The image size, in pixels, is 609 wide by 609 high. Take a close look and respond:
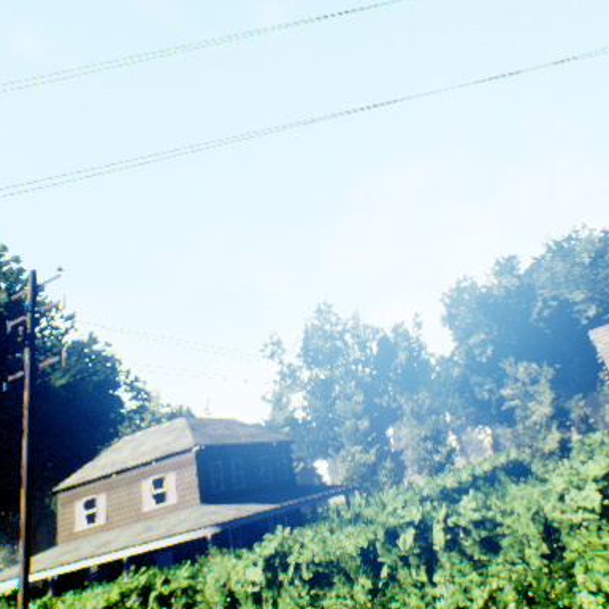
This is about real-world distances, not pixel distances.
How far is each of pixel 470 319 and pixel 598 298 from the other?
56.6 ft

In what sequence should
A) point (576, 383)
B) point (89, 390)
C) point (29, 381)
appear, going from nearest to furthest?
point (29, 381) → point (89, 390) → point (576, 383)

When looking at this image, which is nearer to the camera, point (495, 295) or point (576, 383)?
point (495, 295)

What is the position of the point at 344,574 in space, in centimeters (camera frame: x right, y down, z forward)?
(98, 569, 1143)

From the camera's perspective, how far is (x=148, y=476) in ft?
101

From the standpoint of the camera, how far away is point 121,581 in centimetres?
1444

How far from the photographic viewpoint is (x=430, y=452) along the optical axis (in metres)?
49.7

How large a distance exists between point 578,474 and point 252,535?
1006 inches

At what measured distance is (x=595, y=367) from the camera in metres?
68.6

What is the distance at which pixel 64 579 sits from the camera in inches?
1269

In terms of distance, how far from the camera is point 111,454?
3437 cm

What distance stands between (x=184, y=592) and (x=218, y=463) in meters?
18.2

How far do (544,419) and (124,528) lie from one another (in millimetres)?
24651

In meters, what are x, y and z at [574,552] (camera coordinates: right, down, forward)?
(5.10, 4.60, 9.41)

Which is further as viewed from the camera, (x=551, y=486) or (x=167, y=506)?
(x=167, y=506)

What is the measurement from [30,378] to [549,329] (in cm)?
5505

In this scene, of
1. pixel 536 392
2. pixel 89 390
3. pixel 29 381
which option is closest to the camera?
pixel 29 381

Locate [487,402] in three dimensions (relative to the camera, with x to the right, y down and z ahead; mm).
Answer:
(22136, 11473, 59507)

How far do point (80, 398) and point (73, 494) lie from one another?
726 inches

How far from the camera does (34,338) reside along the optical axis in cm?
1601

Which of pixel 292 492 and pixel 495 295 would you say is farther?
pixel 495 295

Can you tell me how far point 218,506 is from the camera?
1118 inches

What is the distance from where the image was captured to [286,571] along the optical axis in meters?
12.4
